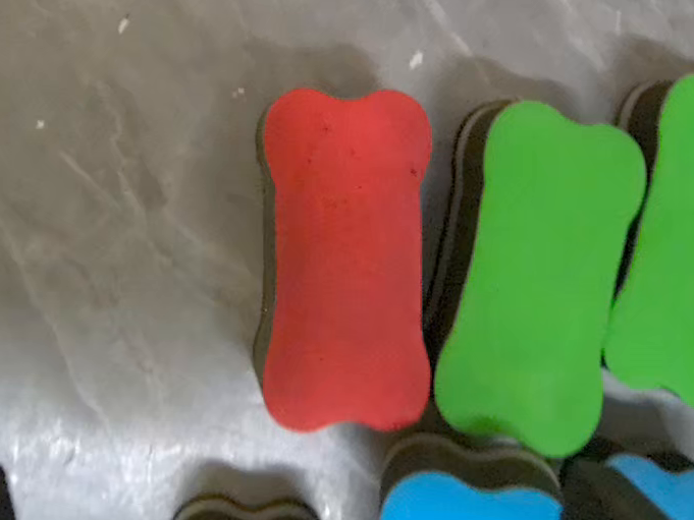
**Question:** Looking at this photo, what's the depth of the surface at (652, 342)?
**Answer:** About 176 millimetres

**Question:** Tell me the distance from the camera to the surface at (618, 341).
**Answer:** About 175 millimetres

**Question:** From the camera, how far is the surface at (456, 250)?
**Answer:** About 171 millimetres

